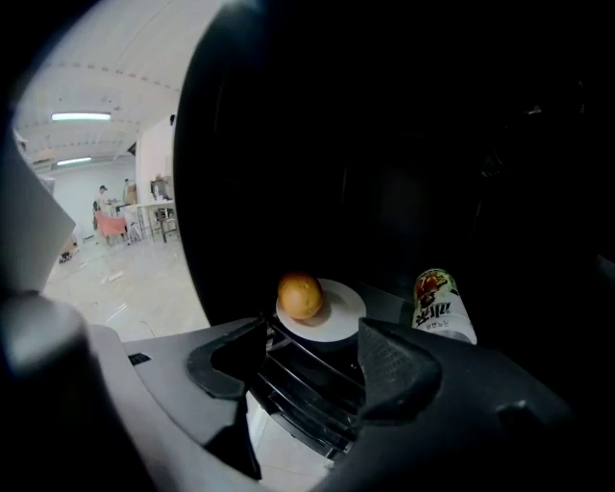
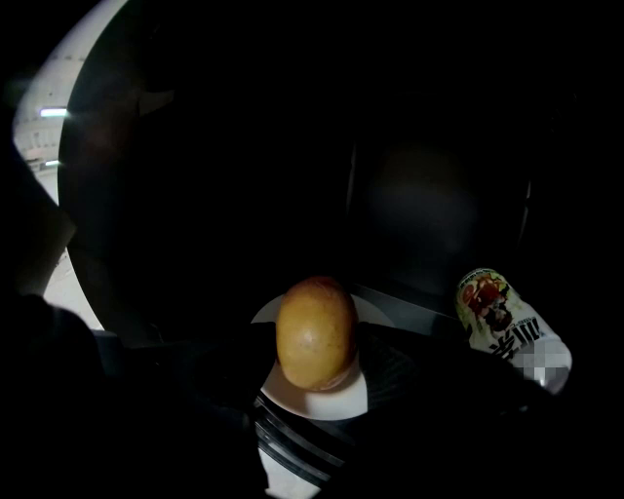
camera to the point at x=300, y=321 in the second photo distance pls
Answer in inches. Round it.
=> 3
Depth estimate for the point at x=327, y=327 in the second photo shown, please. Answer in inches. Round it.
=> 3
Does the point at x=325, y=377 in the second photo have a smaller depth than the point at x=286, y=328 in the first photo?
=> yes
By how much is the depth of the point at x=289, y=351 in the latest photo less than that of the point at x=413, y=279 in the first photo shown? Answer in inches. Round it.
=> 8
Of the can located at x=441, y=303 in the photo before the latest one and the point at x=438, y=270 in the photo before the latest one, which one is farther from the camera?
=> point at x=438, y=270 in the photo before the latest one
